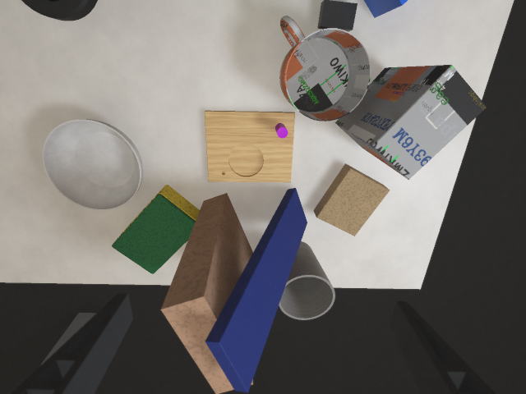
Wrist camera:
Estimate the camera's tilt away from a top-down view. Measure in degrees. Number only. 23
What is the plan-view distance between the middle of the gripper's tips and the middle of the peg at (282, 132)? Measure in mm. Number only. 38
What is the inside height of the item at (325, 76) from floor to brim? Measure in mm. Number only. 70
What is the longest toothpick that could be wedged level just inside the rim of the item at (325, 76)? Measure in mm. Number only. 85
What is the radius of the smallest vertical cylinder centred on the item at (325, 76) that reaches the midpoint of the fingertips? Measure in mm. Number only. 111
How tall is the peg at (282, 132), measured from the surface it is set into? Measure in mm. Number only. 32
